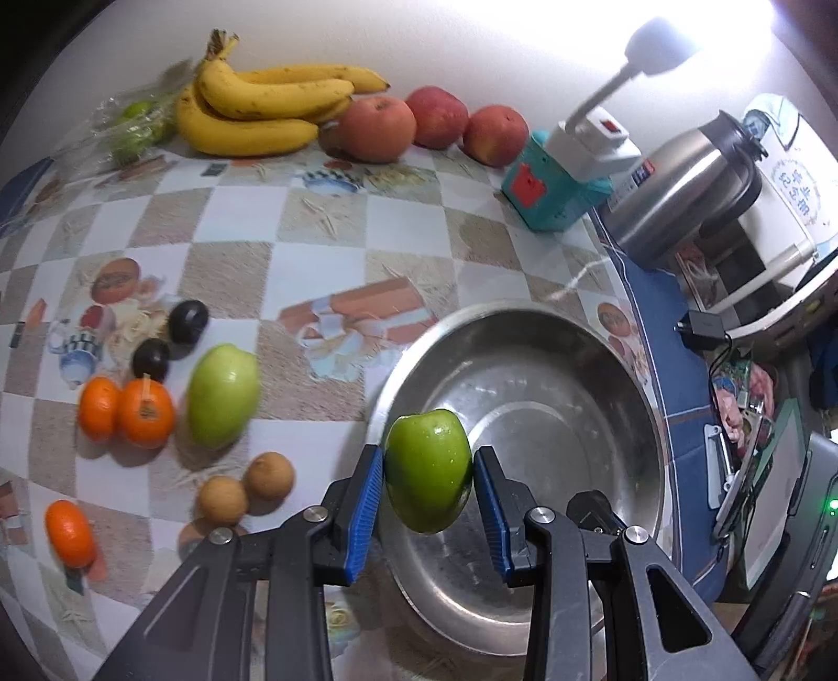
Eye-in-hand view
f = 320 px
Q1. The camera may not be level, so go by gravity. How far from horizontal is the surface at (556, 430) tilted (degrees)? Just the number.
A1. 0

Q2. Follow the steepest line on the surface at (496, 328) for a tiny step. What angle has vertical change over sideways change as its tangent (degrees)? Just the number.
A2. 53

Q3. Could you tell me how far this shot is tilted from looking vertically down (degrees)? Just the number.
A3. 30

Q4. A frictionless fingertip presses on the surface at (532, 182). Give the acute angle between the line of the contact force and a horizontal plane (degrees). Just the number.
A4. 3

